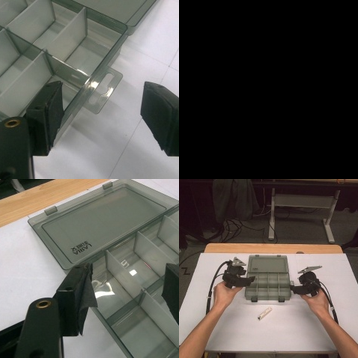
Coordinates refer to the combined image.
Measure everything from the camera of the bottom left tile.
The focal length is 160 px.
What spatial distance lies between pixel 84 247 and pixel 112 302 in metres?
0.080

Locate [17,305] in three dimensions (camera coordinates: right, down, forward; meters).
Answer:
(-0.085, 0.044, 0.208)

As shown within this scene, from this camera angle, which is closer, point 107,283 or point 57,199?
point 107,283

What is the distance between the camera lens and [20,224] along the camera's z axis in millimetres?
281

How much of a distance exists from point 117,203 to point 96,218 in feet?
0.173

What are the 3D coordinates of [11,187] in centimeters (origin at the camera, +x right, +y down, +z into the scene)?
(-66.1, -69.7, 149.2)

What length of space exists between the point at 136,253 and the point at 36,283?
140 mm

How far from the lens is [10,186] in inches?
58.91

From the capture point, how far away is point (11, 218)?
12.67 inches

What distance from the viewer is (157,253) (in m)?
0.184

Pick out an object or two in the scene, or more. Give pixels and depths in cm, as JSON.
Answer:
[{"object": "lid", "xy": [103, 224], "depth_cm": 26.3}]

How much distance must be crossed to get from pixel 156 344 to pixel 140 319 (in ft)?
0.099

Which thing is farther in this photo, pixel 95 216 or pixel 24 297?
pixel 95 216

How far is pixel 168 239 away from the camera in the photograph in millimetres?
221

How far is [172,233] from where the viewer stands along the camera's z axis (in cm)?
20.9

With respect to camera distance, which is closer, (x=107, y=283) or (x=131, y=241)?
(x=107, y=283)

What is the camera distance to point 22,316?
20.0 centimetres

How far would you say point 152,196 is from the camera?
264mm
